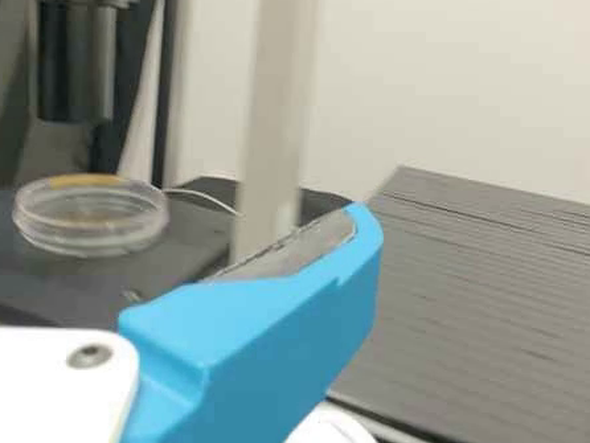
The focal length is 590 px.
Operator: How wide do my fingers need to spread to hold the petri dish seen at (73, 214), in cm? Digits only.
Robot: 8.7
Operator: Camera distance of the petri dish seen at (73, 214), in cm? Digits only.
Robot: 34.9
